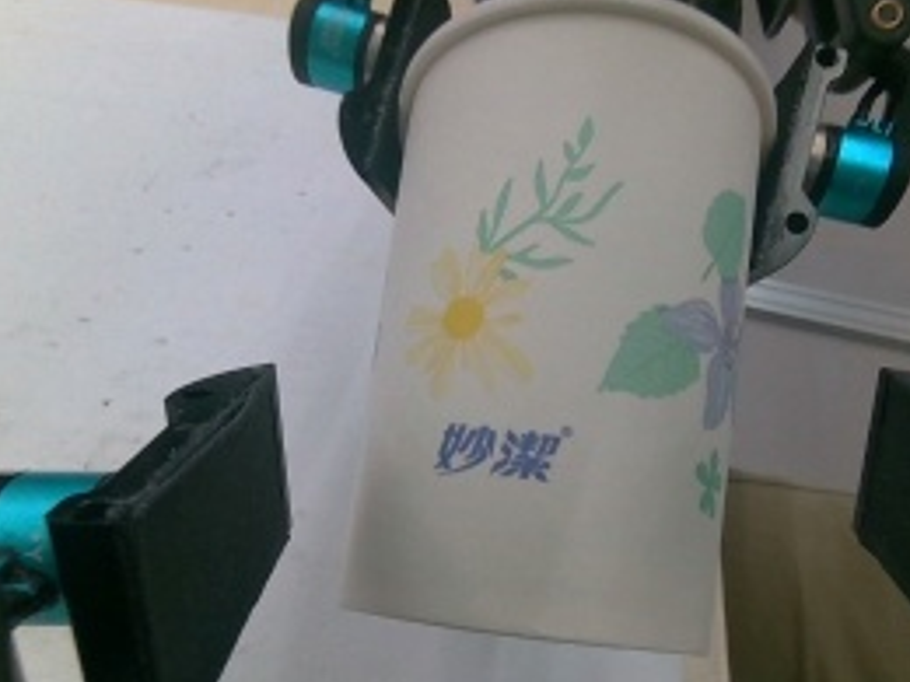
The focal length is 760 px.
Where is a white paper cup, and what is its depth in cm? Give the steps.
Pixel: (589, 96)
Endpoints: (387, 290), (735, 332)
Apparent span = sqrt((735 - 387)^2 + (332 - 290)^2) = 351 px
Real span ≈ 5.0 cm
Distance = focal length * real span / apparent span = 760 * 5.0 / 351 = 10.8 cm
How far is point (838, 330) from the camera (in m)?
1.121
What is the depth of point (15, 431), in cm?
24.8
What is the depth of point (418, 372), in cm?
10.4
